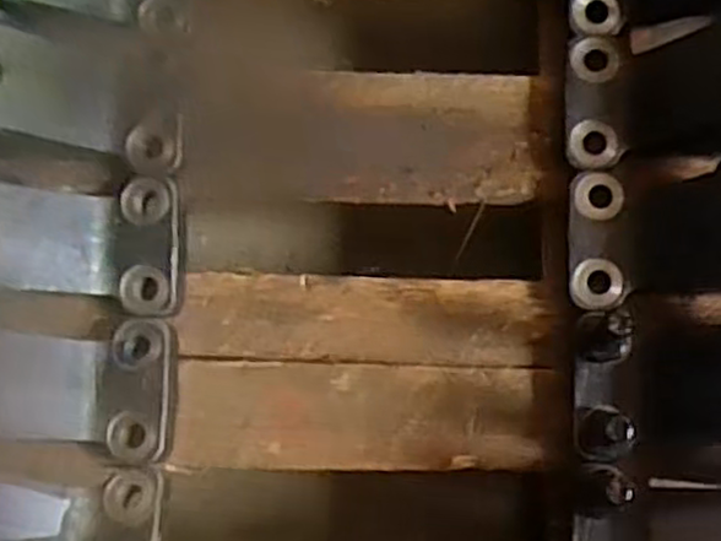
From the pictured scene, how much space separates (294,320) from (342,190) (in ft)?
0.270

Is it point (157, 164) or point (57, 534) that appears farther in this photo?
point (157, 164)

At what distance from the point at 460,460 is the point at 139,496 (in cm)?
19.0

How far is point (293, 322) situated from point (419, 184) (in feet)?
0.368

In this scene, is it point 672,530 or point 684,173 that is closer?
point 672,530

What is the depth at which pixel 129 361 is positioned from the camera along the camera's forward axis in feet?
1.768

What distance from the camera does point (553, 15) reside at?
0.571 m

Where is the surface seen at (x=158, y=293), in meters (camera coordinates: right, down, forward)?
(-0.116, 0.014, 0.546)

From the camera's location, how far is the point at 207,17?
592 millimetres

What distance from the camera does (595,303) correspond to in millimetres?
501

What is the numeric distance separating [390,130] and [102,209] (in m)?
0.173

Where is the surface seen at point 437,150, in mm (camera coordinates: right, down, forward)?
(47, -73, 551)

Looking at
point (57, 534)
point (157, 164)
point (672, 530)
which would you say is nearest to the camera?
point (672, 530)

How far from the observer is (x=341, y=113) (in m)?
0.547

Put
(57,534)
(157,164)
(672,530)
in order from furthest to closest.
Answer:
(157,164)
(57,534)
(672,530)

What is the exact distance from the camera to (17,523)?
487 mm

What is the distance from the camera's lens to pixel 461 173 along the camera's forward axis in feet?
1.807

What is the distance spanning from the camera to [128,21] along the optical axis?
1.902ft

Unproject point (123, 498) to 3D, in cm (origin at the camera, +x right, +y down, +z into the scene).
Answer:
(-13.5, 13.2, 53.3)

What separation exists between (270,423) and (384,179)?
0.161m

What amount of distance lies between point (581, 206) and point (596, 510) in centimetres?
17.3

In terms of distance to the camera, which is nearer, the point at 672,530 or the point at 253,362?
the point at 672,530

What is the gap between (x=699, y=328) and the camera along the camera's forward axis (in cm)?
50.0
